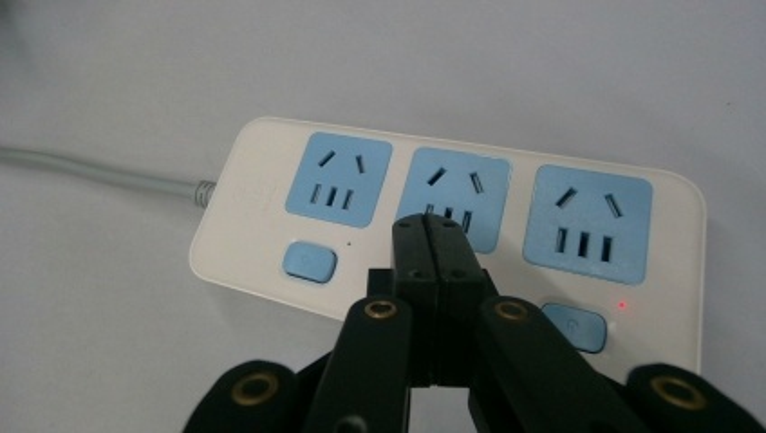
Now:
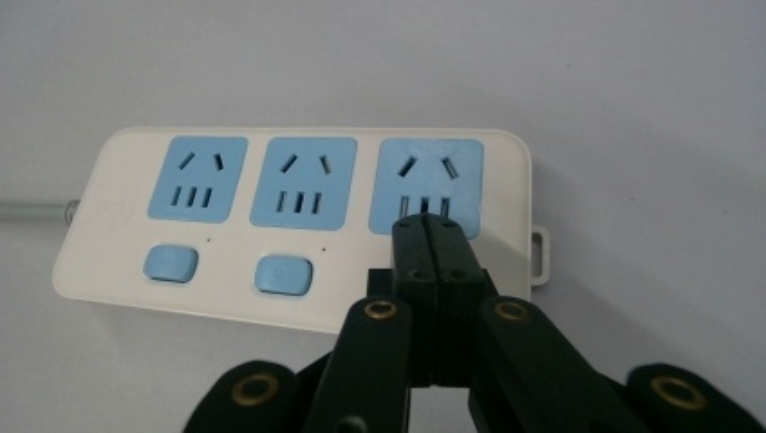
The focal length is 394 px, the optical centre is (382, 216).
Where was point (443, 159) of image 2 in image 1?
[606, 194]
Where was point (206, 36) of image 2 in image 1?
[330, 27]
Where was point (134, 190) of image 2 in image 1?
[272, 181]
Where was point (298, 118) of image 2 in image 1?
[425, 123]
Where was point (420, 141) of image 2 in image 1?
[582, 173]
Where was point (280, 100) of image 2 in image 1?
[407, 102]
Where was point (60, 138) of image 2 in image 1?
[180, 113]
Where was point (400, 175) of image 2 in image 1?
[556, 205]
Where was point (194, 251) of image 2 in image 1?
[333, 253]
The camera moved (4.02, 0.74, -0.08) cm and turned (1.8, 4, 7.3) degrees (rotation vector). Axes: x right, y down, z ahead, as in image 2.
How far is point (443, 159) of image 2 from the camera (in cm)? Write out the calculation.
Same point in image 1: (606, 194)
Lens distortion: small
With the camera's turn undone = (606, 194) rotated by (-1.8, -4, -7.3) degrees = (567, 181)
Shift in x = 567 − 443 = 124 px
Pixels from centre = 567 − 382 = 185 px
Depth = (focal length × move right − pixels from centre × move ahead) ÷ shift = (394 × 4.02 − 185 × (-0.08)) ÷ 124 = (1583.88 − (-14.8)) ÷ 124 = 1598.68 ÷ 124 = 12.9 cm
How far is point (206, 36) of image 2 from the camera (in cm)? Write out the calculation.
Same point in image 1: (330, 27)
Lens distortion: small
With the camera's turn undone = (330, 27) rotated by (-1.8, -4, -7.3) degrees = (280, 49)
Shift in x = 280 − 206 = 74 px
Pixels from centre = 280 − 382 = -102 px
Depth = (focal length × move right − pixels from centre × move ahead) ÷ shift = (394 × 4.02 − (-102) × (-0.08)) ÷ 74 = (1583.88 − 8.16) ÷ 74 = 1575.72 ÷ 74 = 21.3 cm
